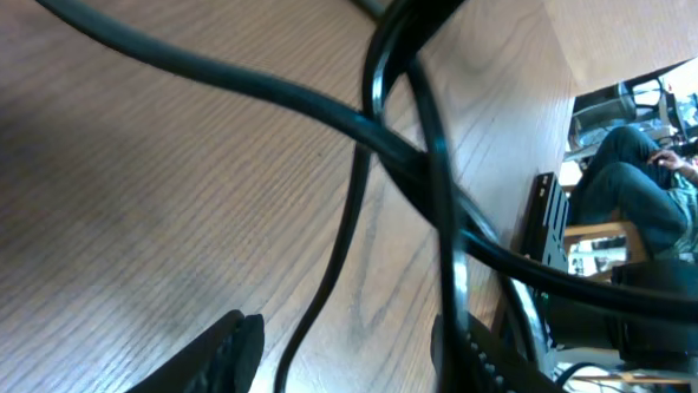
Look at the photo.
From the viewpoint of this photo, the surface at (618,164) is 170.6 centimeters away.
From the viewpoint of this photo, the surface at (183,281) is 17.7 centimeters away.
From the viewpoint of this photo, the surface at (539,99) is 60.3 centimeters away.
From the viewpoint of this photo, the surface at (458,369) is 8.2 centimeters away.
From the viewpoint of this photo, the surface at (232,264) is 19.6 centimeters away.
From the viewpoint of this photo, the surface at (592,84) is 80.3 centimeters away.
